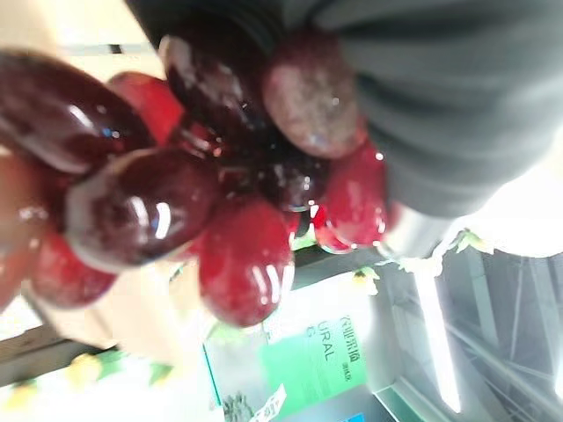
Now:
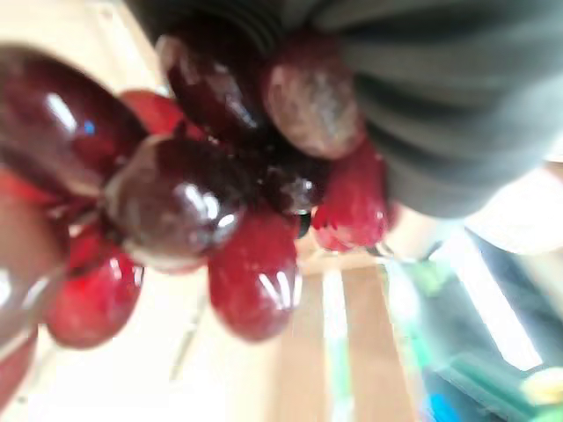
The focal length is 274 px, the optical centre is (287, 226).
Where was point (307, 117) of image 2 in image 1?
moved
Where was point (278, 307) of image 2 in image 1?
moved
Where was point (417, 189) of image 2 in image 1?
on the gripper
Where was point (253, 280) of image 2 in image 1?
moved
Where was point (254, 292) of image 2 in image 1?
moved
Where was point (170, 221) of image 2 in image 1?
moved
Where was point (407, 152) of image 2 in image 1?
on the gripper
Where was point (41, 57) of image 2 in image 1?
on the gripper
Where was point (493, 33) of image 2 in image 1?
on the gripper
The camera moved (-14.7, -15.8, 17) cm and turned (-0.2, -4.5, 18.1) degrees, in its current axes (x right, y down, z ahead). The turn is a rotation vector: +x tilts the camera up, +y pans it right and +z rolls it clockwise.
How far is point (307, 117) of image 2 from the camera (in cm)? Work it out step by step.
Match in image 1: it moved, so can't triangulate
Depth ≈ 6.5 cm
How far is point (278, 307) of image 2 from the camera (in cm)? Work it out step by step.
Match in image 1: it moved, so can't triangulate
Depth ≈ 8.3 cm
